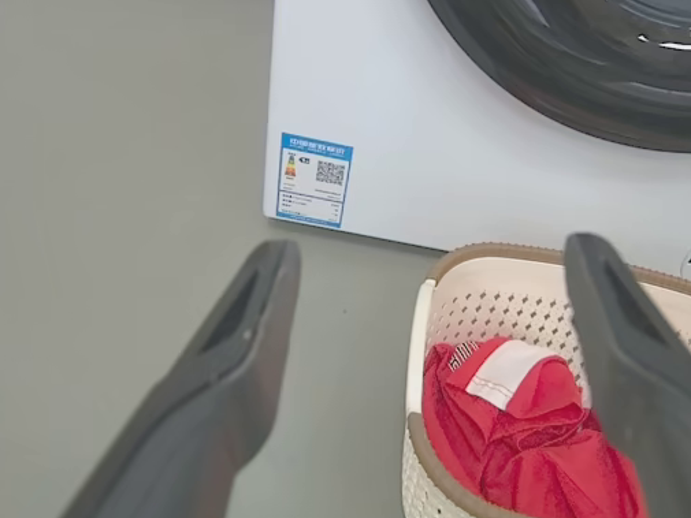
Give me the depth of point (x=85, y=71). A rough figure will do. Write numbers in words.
Thirty-five inches
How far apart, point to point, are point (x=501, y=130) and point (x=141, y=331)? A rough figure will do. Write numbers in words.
Fifteen inches
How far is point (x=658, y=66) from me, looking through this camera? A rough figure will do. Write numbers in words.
Nineteen inches
